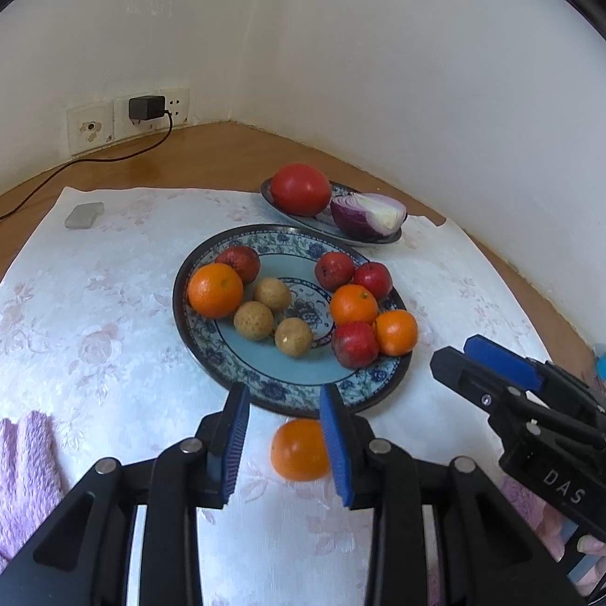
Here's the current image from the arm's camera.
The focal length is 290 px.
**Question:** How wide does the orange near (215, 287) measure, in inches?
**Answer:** 1.3

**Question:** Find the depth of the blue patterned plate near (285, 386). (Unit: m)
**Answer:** 0.166

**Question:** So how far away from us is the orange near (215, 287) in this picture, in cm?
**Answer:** 16.3

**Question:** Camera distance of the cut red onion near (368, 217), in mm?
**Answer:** 249

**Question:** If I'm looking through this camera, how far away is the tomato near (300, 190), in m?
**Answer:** 0.271

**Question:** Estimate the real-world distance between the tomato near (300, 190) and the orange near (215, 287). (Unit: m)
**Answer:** 0.166

